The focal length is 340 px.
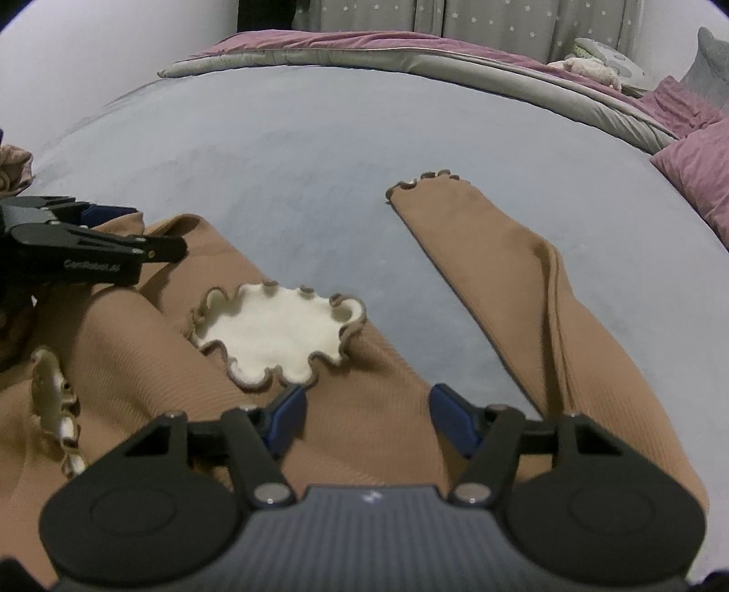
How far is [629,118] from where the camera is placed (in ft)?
1.896

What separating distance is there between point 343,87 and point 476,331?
0.634 meters

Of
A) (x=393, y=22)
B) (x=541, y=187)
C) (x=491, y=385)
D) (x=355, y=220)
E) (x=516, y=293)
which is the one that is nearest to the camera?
(x=491, y=385)

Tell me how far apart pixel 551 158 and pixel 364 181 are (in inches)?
12.10

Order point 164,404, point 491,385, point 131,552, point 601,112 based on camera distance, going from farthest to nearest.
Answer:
point 601,112 → point 491,385 → point 164,404 → point 131,552

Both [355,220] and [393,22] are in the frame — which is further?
[393,22]

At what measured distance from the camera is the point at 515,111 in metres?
0.572

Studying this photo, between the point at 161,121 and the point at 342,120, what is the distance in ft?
1.245

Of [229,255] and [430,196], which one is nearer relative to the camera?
[229,255]

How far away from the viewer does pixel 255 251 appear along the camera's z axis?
231 millimetres

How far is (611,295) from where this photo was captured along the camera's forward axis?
0.222 metres

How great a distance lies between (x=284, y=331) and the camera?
175 millimetres

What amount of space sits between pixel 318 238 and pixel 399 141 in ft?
0.723

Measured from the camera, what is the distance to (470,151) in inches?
14.86

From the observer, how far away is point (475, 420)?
9.6 cm

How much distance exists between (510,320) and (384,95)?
0.543 metres

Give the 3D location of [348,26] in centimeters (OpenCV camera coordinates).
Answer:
(-15.2, -194.7, 169.5)

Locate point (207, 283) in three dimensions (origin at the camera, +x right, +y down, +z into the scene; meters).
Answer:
(-0.105, -0.018, 0.198)

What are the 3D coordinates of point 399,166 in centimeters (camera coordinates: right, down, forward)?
(3.0, -14.9, 32.8)

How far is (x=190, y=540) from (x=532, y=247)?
0.870 feet

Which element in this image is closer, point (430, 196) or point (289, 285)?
point (289, 285)

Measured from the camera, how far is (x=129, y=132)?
18.21 inches

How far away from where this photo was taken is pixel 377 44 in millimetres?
724
